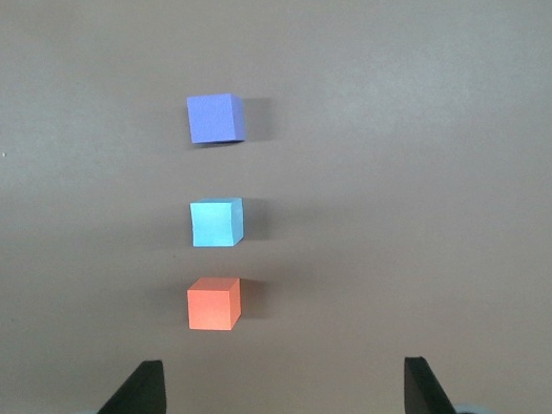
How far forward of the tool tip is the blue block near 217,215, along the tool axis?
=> 0.393 meters
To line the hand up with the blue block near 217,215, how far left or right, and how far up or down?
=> 0.113 meters to the left and 0.016 meters up
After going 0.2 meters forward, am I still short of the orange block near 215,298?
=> yes
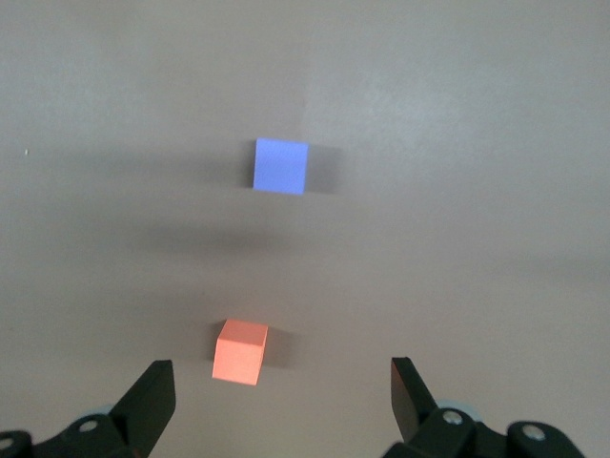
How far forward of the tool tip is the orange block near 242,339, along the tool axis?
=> 0.325 meters
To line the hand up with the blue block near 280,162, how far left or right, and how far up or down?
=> 0.018 meters to the left and 0.107 meters up
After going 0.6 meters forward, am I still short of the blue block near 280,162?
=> no
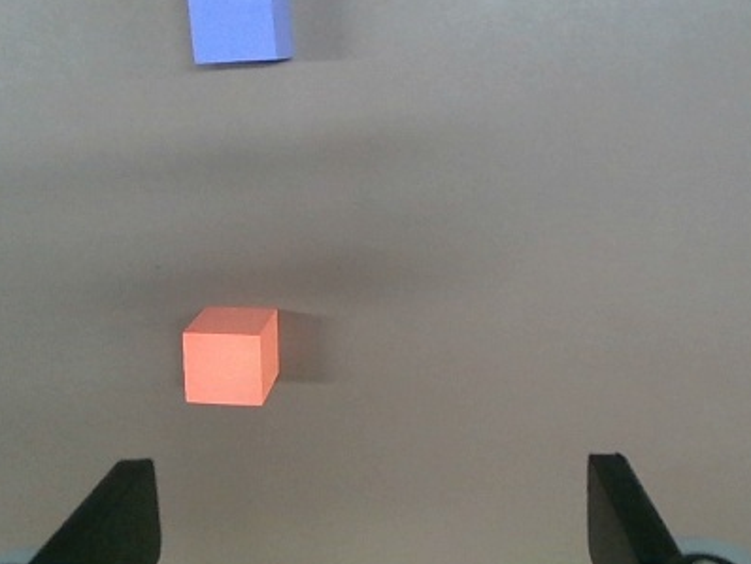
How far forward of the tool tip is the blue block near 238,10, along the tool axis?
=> 0.367 meters
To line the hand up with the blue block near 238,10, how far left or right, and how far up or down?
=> 0.114 meters to the left and 0.153 meters up
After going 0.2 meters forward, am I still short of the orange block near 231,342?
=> yes
